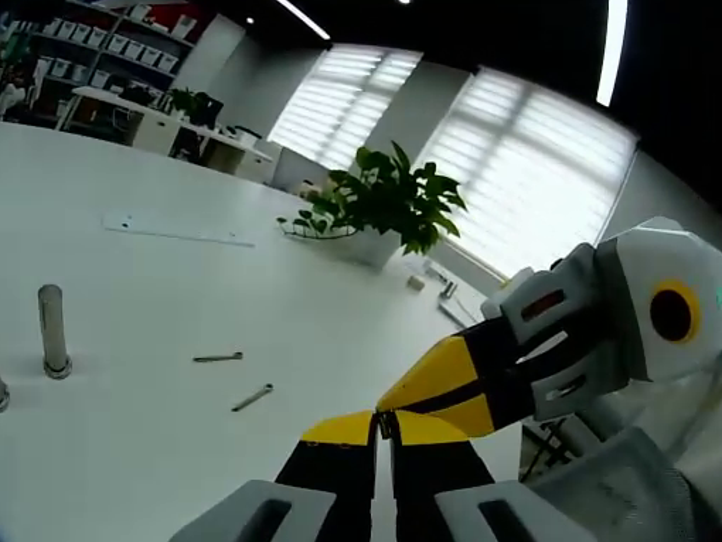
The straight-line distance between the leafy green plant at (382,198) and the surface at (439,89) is 2.4 m.
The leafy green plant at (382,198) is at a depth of 0.8 m.
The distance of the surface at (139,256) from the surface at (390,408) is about 0.3 m.
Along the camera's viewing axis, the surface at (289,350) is 0.3 m out.
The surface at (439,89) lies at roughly 2.5 m from the camera.
